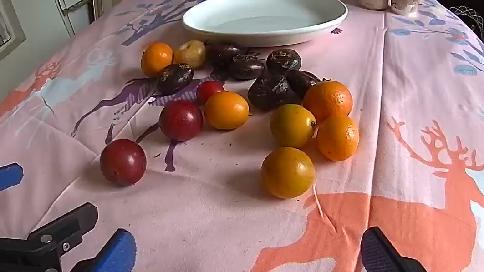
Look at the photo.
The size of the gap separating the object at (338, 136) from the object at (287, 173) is 2.8cm.
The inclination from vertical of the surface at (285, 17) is 86 deg.
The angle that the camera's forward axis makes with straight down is 50 deg.
